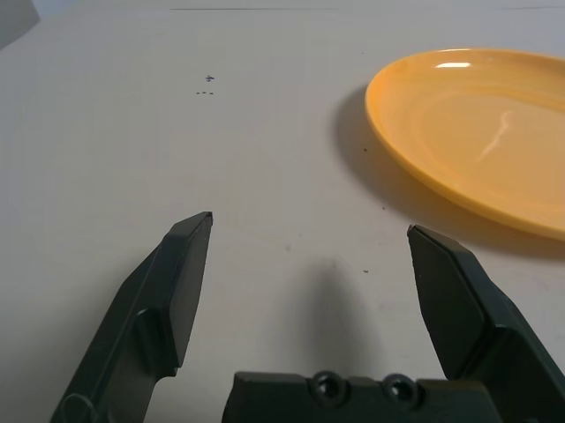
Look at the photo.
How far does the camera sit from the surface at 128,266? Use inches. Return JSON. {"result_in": 6.6}
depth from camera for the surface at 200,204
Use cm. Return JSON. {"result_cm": 19.3}
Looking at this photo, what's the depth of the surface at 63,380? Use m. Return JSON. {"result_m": 0.136}
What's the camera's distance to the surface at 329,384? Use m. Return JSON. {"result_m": 0.061}
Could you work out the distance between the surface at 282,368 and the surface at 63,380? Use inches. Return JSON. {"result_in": 3.4}
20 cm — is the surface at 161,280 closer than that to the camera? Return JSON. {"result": true}
